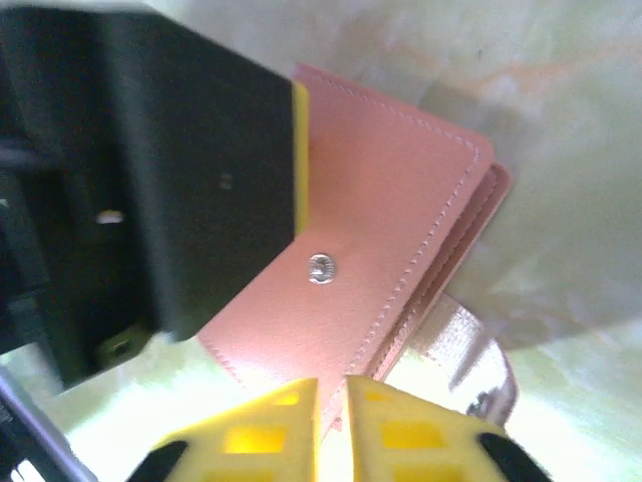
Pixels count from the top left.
> Looking at this photo, what's the depth of the grey inner strip seen at 471,353, in metres? Answer in a sentence.
I'd estimate 0.119 m.
> What's the straight distance from the spot at 304,19 over to the spot at 161,97, in metres? Tell me briefly.
Best guess: 0.104 m.
> Between the spot at 396,221 and the grey inner strip seen at 471,353, what's the distance, in metres? Answer in a sentence.
My estimate is 0.047 m.
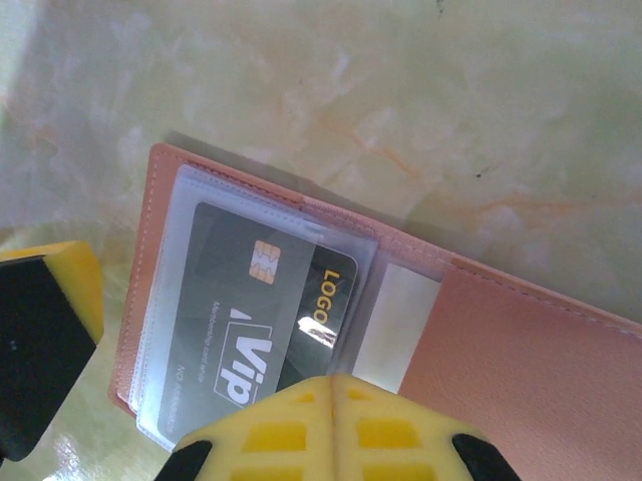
> Looking at this photo, what's the depth of the spot at 563,107, in metres? Answer in a sentence.
I'd estimate 0.088 m.
> What's the straight distance from the spot at 240,118 over to the black credit card seen at 250,310, in metres? Tell me briefly.
Best guess: 0.059 m.
> Between the spot at 119,233 and the spot at 479,331, what's the distance, in metres? Answer in a sentence.
My estimate is 0.131 m.
